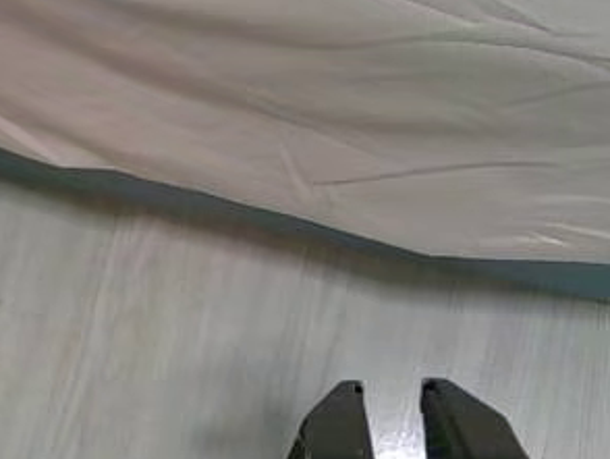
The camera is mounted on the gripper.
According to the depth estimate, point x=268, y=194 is 50 centimetres from the camera.
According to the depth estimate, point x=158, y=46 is 41 centimetres from the camera.
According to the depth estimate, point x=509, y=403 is 69 centimetres from the camera.
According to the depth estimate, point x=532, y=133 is 40 centimetres from the camera.
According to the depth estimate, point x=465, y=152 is 42 centimetres from the camera.
